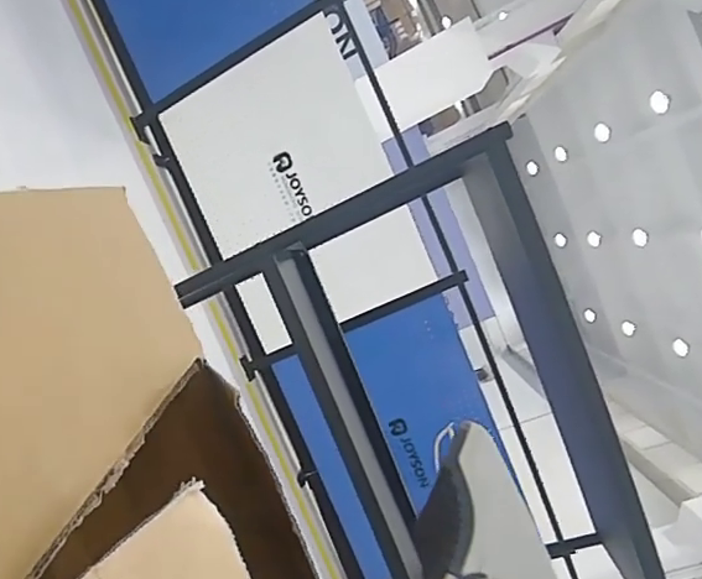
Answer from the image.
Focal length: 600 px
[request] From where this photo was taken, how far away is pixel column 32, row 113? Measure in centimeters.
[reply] ~203.0 cm
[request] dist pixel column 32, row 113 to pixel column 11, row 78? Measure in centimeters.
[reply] ~13.2 cm
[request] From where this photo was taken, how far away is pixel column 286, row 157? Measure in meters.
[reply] ~3.086 m
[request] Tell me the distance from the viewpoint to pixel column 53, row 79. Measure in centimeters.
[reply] ~234.7 cm
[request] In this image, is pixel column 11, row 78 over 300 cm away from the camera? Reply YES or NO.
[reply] NO
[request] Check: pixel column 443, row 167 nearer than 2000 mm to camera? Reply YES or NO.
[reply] YES
